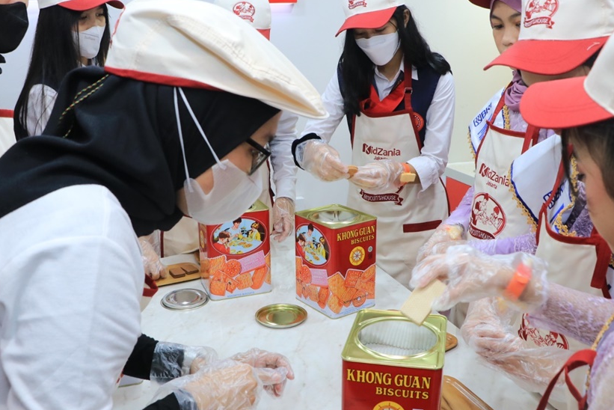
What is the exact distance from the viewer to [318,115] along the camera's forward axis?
0.95 meters

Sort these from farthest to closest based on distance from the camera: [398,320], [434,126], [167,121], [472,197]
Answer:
[434,126] → [472,197] → [398,320] → [167,121]

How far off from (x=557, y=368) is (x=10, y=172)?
96 cm

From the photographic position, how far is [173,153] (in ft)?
2.89

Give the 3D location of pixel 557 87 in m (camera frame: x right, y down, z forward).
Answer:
(0.35, -0.16, 0.80)

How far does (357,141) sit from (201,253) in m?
1.03

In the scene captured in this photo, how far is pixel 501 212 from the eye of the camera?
1534mm

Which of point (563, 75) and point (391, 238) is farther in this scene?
point (391, 238)

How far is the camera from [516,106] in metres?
1.56

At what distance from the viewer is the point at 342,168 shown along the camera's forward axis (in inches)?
80.4

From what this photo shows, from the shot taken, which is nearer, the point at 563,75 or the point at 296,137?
the point at 563,75

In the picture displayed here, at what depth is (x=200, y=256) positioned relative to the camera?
1640 millimetres

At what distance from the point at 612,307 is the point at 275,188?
148cm

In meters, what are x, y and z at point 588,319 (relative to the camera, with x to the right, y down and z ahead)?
(0.49, 0.20, 0.99)

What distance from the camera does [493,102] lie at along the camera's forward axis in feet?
5.61

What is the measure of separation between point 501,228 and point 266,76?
928mm

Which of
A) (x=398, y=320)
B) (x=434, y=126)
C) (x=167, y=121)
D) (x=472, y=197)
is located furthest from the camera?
(x=434, y=126)

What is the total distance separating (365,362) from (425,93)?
1.54 meters

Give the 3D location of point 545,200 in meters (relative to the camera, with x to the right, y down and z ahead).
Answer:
(0.53, -0.01, 1.29)

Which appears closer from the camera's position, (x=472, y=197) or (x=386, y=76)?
(x=472, y=197)

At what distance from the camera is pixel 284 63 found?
91 cm

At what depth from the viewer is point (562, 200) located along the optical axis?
1.19 meters

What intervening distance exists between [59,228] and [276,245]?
53.1 inches
